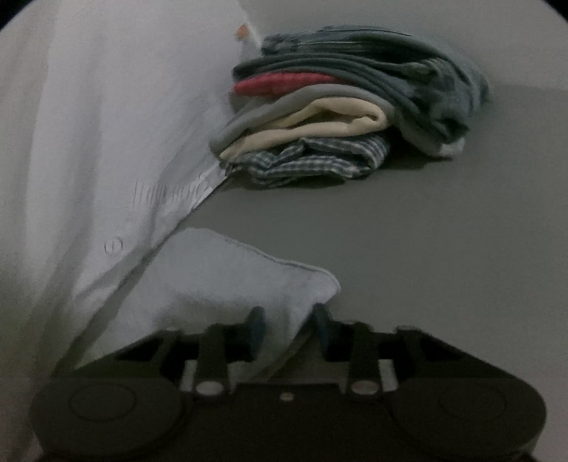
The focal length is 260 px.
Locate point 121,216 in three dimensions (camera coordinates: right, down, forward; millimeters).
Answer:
(-233, -45, 316)

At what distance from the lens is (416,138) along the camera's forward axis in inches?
8.37

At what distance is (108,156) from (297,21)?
1.319 ft

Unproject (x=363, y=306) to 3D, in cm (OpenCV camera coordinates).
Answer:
(4.6, 3.6, 15.9)

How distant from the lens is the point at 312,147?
26.3 cm

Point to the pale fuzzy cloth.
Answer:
[227,281]

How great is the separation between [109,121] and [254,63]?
0.21m

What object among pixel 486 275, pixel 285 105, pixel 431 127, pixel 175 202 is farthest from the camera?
pixel 175 202

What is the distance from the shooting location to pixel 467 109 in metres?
0.16

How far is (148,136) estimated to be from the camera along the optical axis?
31.3 centimetres

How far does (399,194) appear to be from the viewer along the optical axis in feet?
0.71

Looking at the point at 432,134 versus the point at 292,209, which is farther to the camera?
the point at 292,209

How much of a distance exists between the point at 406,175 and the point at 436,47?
0.435 feet

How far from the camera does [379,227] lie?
20.0cm

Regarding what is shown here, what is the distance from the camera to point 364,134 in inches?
9.40

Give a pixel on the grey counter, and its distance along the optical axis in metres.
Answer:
[426, 248], 0.166 metres

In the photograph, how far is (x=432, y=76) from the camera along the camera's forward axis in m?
0.17

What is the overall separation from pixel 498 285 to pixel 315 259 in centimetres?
13.5

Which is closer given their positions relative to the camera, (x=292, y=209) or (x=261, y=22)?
(x=292, y=209)
